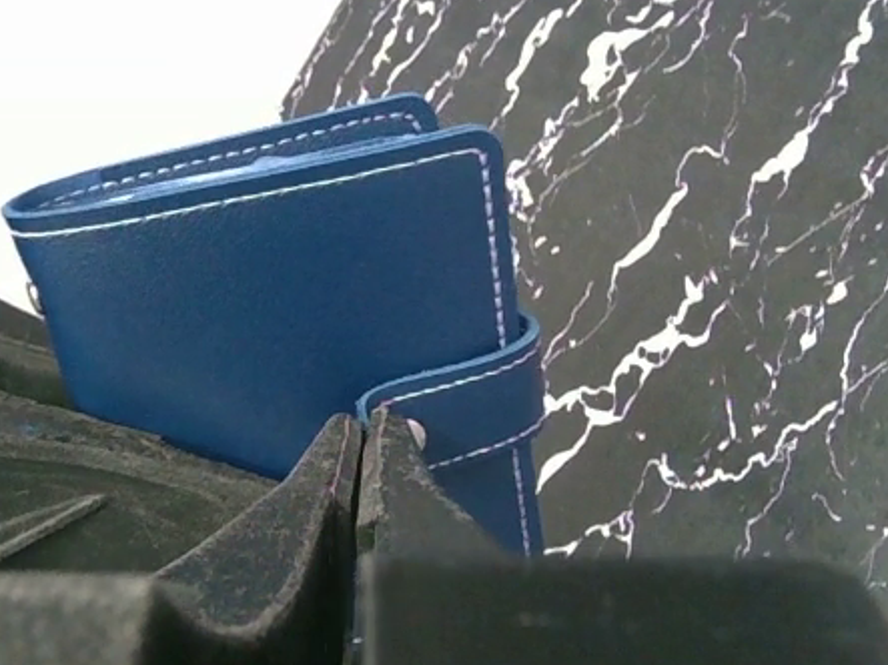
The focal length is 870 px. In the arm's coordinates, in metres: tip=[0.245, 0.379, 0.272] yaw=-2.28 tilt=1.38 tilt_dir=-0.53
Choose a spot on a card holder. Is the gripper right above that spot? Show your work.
Card holder: pixel (267, 267)
Spot straight below the gripper: (846, 587)
Gap right in the image ≈ 0.006 m (measured parallel to the ground, though from here the point appears left of the landing spot)
Gap up in the image ≈ 0.019 m
Image right, in the arm's axes = (cos(yaw), sin(yaw)) = (cos(-2.28), sin(-2.28)) = (-0.651, -0.759)
Image up, in the arm's axes = (-sin(yaw), cos(yaw)) = (0.759, -0.651)
Move = gap right · image right + gap up · image up = 0.006 · (-0.651, -0.759) + 0.019 · (0.759, -0.651) = (0.011, -0.017) m
Target = tip + move = (0.245, 0.379) + (0.011, -0.017) = (0.256, 0.362) m
Distance to move = √(0.011² + (-0.017)²) = 0.02025 m
Lined up (within 0.02 m)? 0.02025 ≥ 0.02, so no
